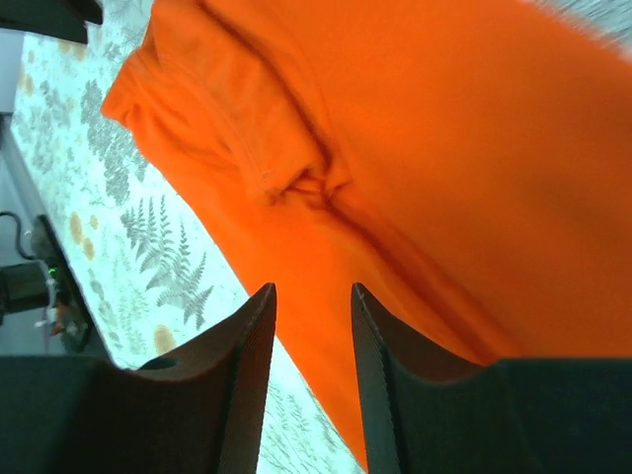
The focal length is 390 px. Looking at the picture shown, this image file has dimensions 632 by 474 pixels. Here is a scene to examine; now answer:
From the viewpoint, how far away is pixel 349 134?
0.649 ft

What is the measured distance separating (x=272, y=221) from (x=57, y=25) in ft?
0.55

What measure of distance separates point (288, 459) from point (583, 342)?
0.677 ft

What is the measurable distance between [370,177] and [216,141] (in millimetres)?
119

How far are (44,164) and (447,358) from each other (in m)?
0.60

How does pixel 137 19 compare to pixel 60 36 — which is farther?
pixel 137 19

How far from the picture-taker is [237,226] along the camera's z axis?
0.25 meters

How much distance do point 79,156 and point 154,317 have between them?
8.51 inches

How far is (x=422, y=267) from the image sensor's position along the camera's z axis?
18.4 centimetres

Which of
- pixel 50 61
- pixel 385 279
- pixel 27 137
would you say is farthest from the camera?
pixel 27 137

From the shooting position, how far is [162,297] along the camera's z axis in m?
0.35

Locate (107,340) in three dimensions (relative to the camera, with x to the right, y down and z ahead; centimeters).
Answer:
(-24.1, 11.4, 44.4)

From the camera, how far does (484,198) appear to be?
163mm

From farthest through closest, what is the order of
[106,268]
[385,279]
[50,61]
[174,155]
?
[50,61] → [106,268] → [174,155] → [385,279]

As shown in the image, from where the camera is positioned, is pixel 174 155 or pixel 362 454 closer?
pixel 362 454

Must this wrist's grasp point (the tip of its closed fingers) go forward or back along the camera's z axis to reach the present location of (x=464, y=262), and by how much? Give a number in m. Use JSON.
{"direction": "forward", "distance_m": 0.022}

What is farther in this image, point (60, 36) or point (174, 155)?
point (174, 155)

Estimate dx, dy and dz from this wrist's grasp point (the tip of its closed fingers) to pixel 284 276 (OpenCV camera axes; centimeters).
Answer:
(-1.8, 0.2, 9.0)

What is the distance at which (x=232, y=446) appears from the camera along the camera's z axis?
7.2 cm

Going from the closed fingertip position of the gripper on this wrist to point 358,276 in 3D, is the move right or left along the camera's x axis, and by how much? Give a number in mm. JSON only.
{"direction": "right", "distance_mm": 24}

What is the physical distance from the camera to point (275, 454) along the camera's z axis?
0.28m

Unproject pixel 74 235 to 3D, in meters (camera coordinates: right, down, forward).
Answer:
(-0.297, -0.007, 0.472)

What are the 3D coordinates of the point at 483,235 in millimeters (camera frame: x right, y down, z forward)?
(71, -3, 165)

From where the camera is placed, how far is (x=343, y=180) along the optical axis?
203 millimetres

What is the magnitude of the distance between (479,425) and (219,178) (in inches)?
9.34

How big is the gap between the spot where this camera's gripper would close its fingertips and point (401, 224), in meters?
0.06

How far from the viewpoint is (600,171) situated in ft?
0.45
